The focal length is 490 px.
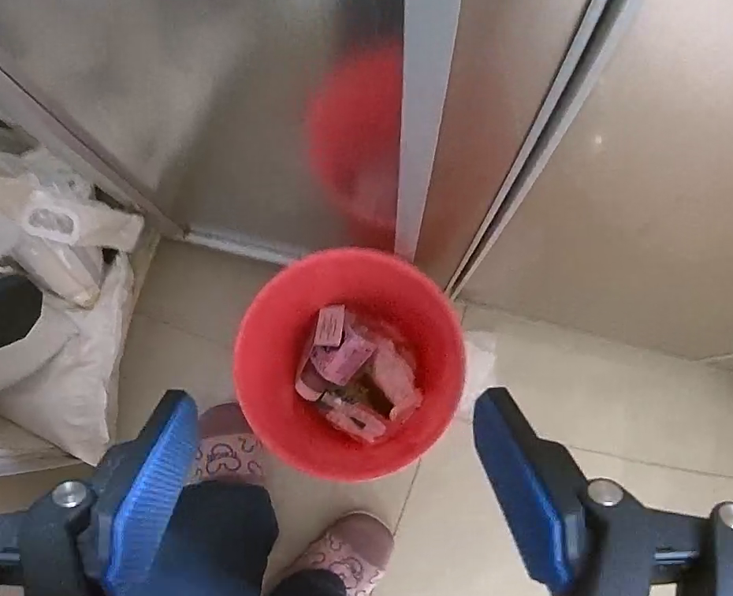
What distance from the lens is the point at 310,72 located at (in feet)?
0.561

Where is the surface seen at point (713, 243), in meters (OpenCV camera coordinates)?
(0.194, -0.027, 0.216)

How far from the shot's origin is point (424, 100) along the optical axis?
0.168 meters

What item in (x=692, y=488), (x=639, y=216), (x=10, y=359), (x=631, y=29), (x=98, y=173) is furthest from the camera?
(x=692, y=488)

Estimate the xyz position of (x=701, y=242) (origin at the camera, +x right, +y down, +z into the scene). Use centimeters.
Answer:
(18.6, -2.7, 22.0)

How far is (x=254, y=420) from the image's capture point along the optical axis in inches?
17.38

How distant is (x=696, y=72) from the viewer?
10.6 centimetres

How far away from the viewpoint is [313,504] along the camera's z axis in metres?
0.606

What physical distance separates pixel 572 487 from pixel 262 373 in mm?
438

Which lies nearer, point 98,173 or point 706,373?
point 98,173

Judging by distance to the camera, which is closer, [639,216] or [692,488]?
[639,216]

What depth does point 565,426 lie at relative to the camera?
59.6cm

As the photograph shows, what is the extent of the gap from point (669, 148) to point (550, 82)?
58mm

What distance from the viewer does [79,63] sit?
189 millimetres

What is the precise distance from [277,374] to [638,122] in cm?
44.8

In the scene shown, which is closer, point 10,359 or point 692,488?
point 10,359

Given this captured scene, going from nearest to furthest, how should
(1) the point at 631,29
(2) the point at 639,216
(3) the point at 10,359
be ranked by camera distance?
(1) the point at 631,29, (2) the point at 639,216, (3) the point at 10,359

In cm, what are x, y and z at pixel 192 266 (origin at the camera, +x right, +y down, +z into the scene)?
(-24.5, -4.3, 65.0)

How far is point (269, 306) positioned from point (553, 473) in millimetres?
392

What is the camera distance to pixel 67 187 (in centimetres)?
42.6

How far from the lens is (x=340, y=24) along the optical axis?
13.5 cm

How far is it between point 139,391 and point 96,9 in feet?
1.926

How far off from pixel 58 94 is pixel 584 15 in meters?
0.282
